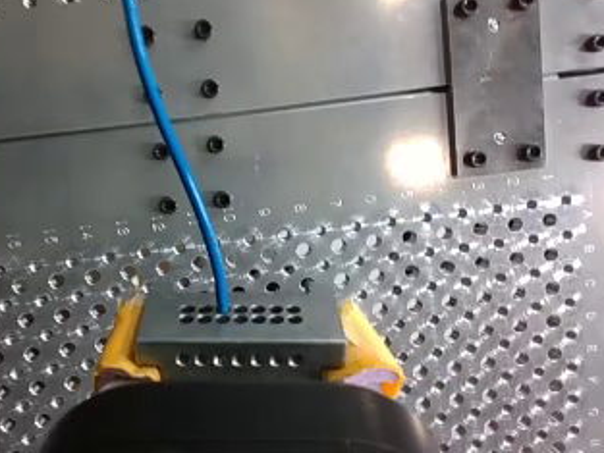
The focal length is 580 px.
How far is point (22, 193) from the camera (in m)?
0.319
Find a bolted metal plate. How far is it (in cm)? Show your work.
Position in the image: (493, 81)
Endpoints: (449, 84), (541, 79)
Span in the image = √((541 - 449)² + (84 - 79)²) = 92 px
True span ≈ 5.0 cm
Distance = focal length × true span / span in the image = 580 × 5.0 / 92 = 31.5 cm
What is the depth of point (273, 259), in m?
0.330
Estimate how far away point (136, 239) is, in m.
0.325
